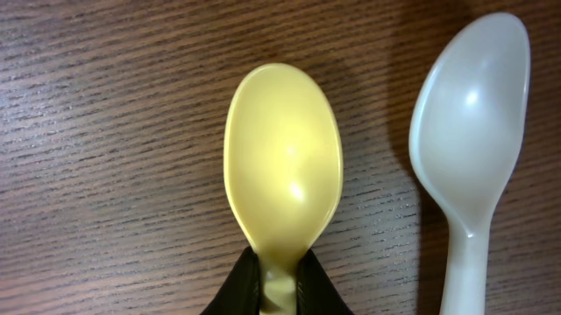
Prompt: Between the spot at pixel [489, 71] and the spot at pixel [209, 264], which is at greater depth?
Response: The farther one is the spot at pixel [209, 264].

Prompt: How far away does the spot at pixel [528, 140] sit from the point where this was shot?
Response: The depth is 9.0 cm.

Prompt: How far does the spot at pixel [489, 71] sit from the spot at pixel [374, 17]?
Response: approx 3.3 cm

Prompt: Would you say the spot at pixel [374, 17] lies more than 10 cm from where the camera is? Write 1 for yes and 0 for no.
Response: 0

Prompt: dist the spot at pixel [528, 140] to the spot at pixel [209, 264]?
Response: roughly 11.2 cm

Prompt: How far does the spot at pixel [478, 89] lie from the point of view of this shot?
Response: 7.4 cm, roughly.

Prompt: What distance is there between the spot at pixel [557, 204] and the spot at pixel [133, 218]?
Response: Roughly 14.4 cm.

